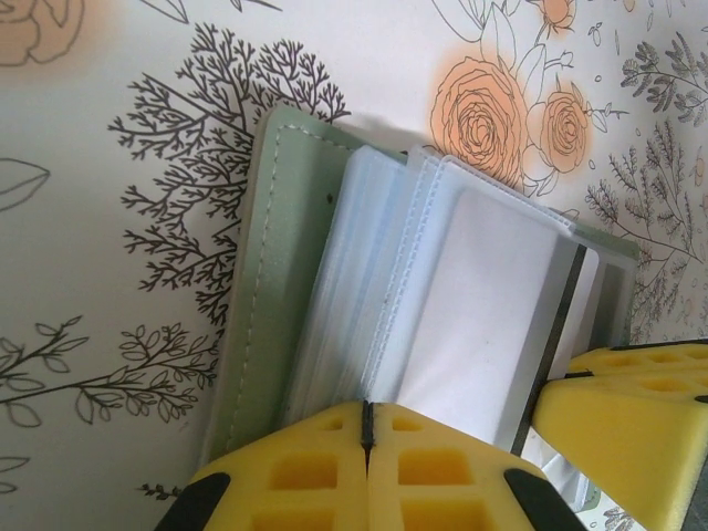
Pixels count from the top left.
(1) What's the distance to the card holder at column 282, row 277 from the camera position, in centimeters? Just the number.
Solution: 8.5
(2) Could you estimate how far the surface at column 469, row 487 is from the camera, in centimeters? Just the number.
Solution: 6.0
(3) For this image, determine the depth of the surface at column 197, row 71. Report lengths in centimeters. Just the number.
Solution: 7.5
